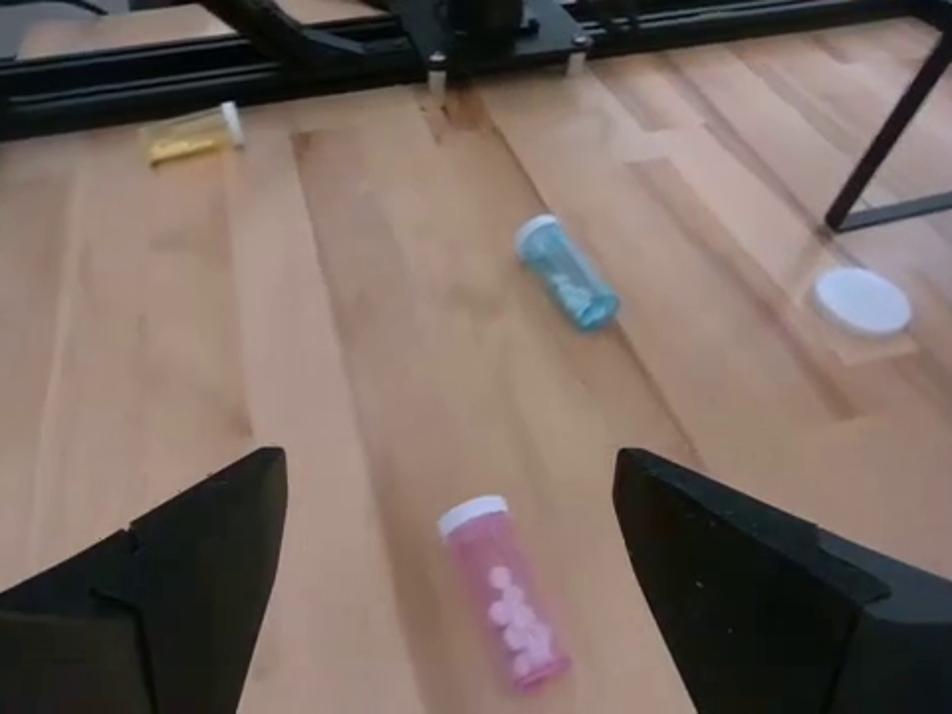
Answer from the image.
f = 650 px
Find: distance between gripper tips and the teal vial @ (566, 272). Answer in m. 0.238 metres
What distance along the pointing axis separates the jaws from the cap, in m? 0.219 metres
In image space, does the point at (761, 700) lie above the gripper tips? no
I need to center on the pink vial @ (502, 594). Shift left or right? right
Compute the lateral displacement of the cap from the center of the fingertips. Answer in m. right: 0.224 metres
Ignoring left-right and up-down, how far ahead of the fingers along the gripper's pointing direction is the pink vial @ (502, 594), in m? 0.092 metres
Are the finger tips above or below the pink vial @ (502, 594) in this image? above
